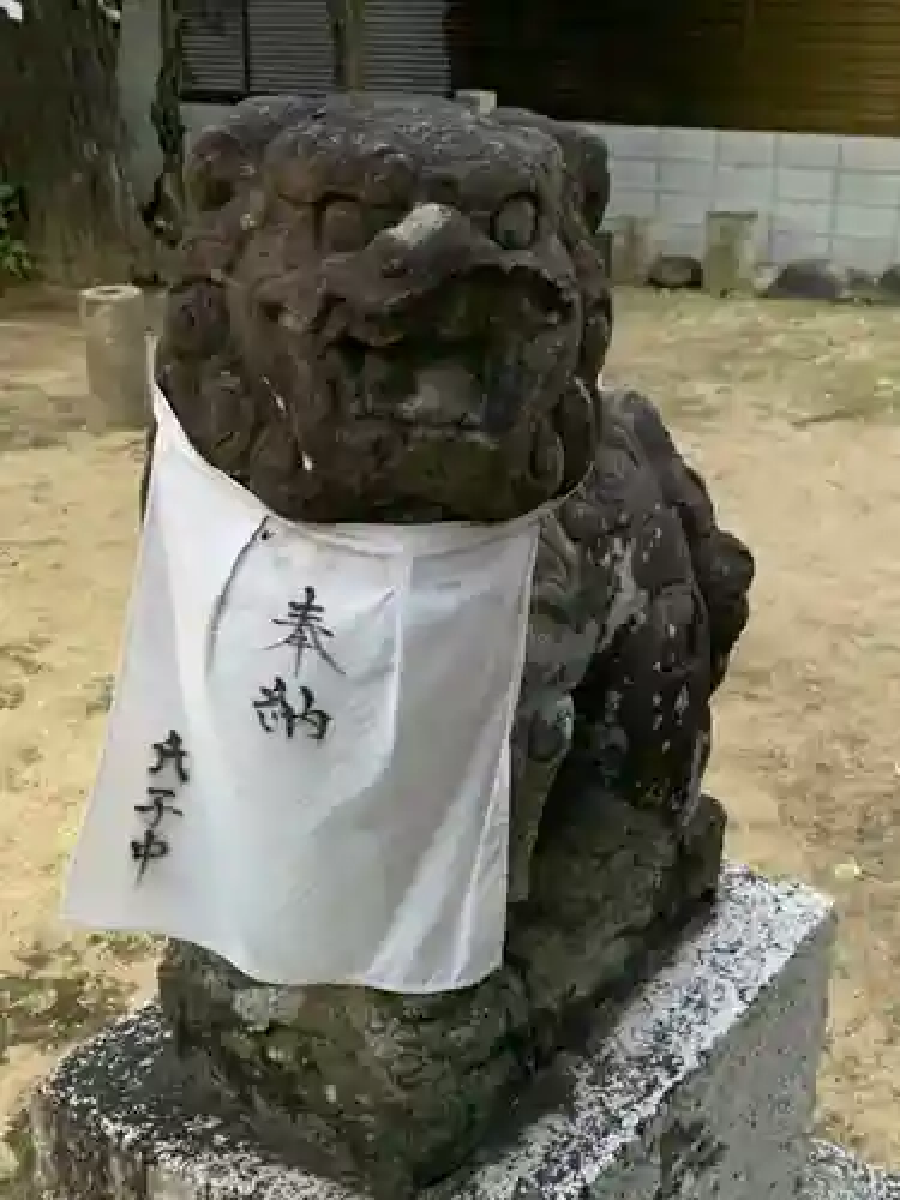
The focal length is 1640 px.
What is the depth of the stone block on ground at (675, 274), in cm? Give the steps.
Edge pixels: (648, 270), (702, 274)
Real span ≈ 23.4 cm
Span in the image = √((702 - 648)² + (274 - 270)²) = 54 px
Depth = focal length · real span / span in the image = 1640 · 23.4 / 54 = 710.7 cm
